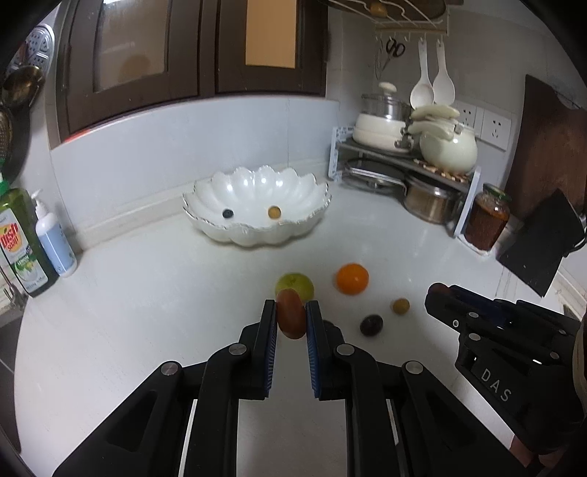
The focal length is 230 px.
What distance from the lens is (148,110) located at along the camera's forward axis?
0.347 metres

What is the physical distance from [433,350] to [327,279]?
0.606ft

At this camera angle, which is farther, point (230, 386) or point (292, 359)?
point (292, 359)

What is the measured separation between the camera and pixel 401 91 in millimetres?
456

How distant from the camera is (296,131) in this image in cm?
56.1

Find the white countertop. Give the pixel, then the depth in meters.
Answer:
(146, 312), 0.260 meters

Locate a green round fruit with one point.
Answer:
(296,284)

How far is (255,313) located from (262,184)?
0.342 m

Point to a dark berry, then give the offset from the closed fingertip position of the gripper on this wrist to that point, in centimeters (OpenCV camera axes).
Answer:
[228, 214], offset (-12.8, -10.5, 31.0)

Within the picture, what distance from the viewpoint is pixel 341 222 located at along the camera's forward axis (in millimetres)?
459

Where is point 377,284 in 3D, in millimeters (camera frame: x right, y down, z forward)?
(129, 54, 319)

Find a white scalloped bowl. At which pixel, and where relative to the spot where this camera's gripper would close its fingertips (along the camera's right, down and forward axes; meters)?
(256, 235), offset (-0.051, -0.055, 0.198)

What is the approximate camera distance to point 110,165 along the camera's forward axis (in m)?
0.334

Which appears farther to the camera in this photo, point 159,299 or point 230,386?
point 159,299

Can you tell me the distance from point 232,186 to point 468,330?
1.677 feet

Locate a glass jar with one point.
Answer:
(490, 217)

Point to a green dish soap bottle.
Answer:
[22,250]

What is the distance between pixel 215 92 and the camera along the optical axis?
1.441ft

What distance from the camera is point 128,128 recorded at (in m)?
0.321

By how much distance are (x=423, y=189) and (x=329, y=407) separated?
0.475m

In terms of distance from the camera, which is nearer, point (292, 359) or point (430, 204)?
point (292, 359)

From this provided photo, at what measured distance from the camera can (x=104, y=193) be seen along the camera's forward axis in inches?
13.89

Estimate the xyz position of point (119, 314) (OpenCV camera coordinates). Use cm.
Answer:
(-25.1, 9.5, 24.9)
